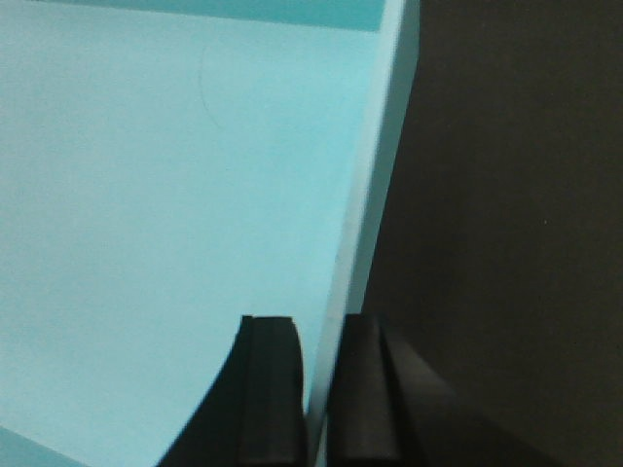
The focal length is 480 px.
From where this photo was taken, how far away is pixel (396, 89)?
It's about 147 millimeters away.

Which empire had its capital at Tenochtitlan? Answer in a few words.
The Aztec Empire

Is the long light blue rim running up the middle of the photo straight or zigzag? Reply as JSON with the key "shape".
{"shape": "straight"}

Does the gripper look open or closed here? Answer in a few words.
Nearly closed, with a narrow gap

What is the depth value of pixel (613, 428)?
The depth is 411 millimeters.

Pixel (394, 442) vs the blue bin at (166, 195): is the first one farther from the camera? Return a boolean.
False

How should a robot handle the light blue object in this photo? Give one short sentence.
Hold it firmly by its raised rim and move it slowly.

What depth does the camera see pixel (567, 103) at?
It's about 576 millimeters away.

